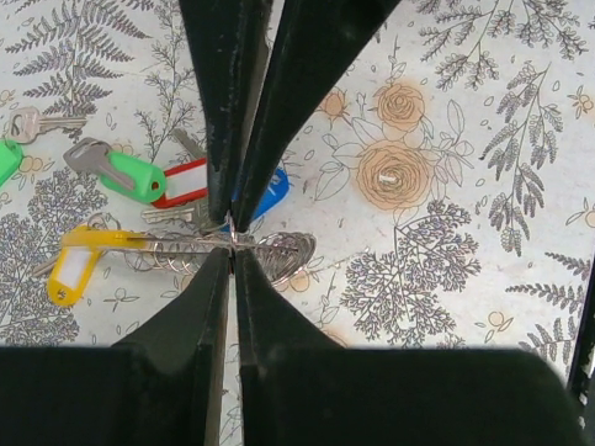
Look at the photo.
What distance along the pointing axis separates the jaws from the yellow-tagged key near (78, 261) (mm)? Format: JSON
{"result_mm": 67}
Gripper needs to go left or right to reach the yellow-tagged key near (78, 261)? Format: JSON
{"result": "left"}
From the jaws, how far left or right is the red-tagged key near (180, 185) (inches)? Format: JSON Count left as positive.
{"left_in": 1.3}
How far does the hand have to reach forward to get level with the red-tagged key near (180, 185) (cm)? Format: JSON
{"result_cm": 10.4}
